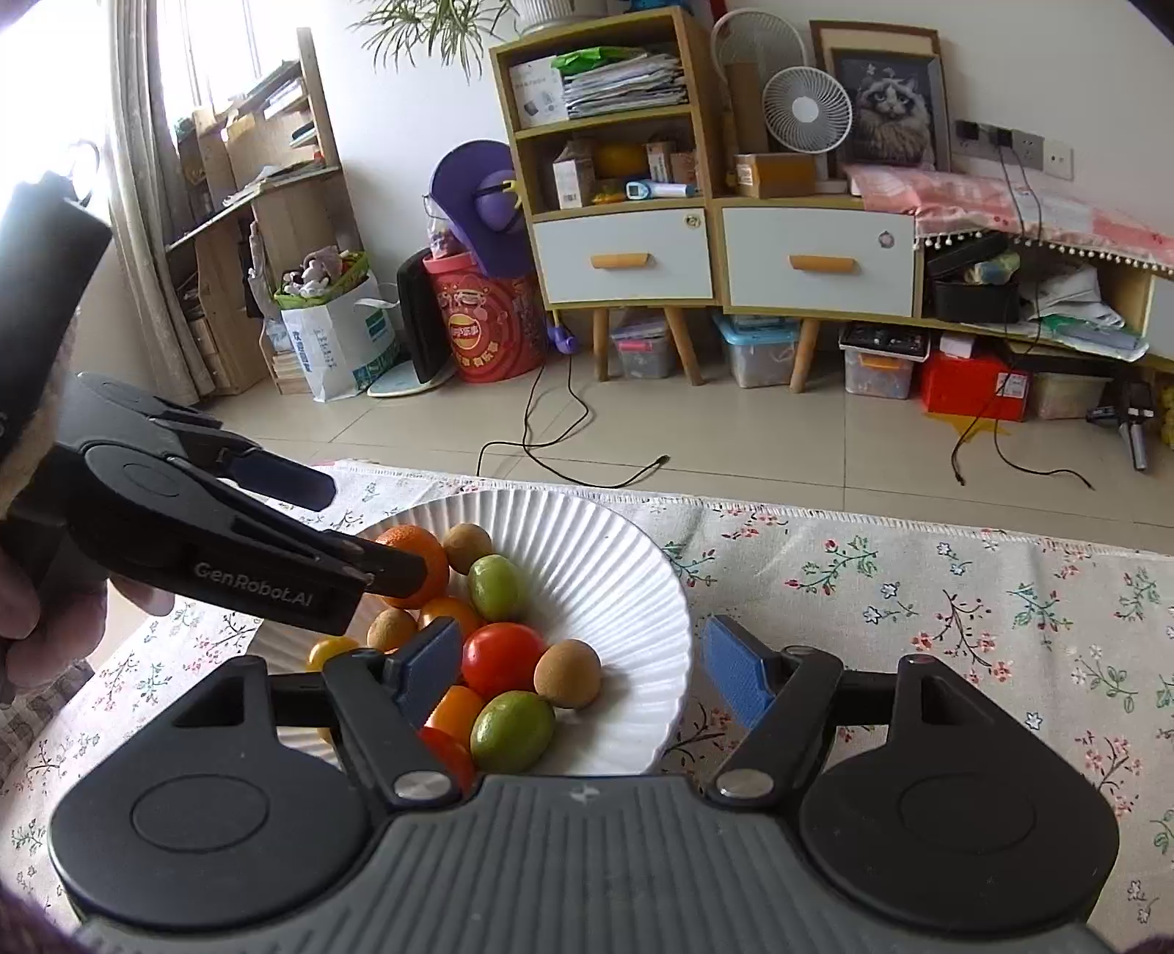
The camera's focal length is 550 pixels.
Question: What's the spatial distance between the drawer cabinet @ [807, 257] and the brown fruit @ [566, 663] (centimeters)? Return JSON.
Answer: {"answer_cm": 92.1}

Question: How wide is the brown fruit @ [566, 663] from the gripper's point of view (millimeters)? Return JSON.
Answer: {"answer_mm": 26}

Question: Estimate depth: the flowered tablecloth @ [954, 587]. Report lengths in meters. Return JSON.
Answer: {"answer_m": 0.229}

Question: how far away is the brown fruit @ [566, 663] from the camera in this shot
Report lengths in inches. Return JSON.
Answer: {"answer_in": 7.8}

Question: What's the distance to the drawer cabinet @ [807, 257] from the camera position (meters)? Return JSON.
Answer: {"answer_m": 0.856}

